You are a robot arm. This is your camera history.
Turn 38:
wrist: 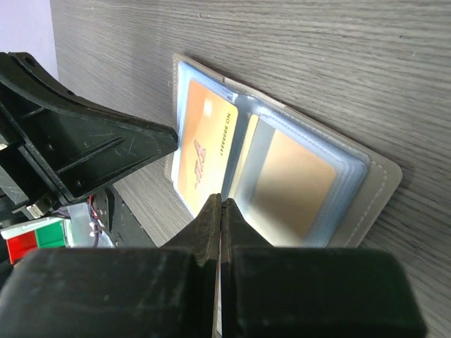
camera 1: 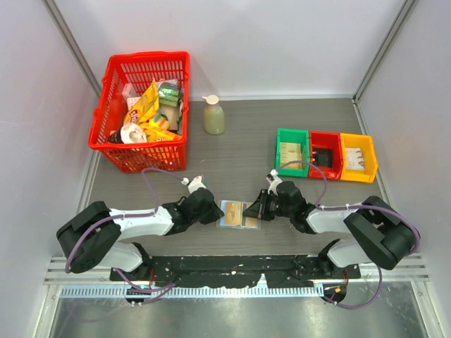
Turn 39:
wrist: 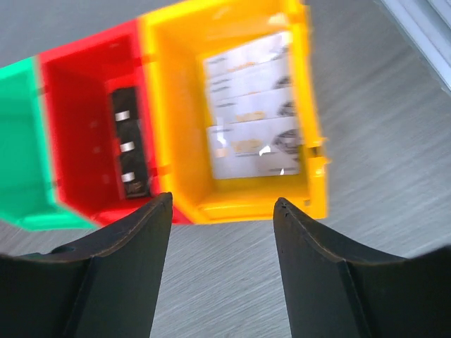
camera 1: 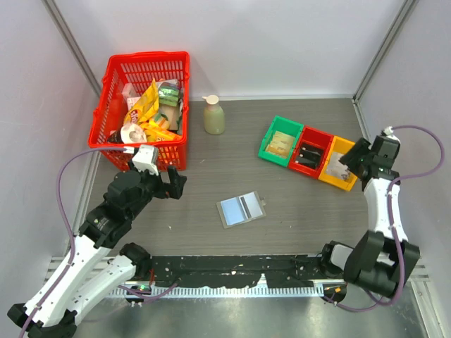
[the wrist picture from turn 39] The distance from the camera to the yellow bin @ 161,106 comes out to 216mm.
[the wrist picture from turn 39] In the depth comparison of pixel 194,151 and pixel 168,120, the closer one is pixel 168,120.
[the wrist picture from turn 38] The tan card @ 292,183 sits 125mm from the camera.
